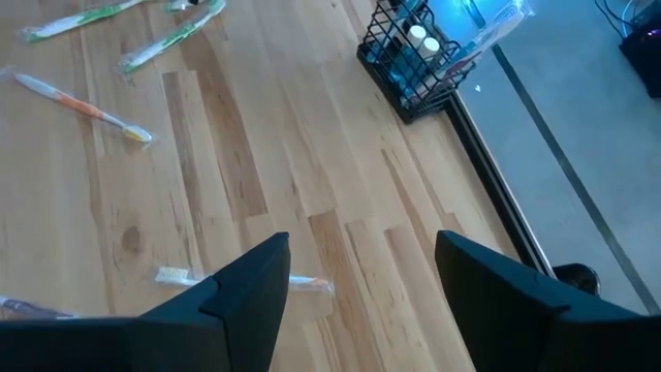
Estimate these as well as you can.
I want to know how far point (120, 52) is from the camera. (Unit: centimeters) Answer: 45.4
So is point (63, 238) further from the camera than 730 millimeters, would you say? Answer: no
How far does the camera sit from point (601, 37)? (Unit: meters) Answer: 2.307
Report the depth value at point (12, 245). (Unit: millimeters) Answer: 340
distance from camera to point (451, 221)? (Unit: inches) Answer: 18.6
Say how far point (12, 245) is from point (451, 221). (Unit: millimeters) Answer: 513
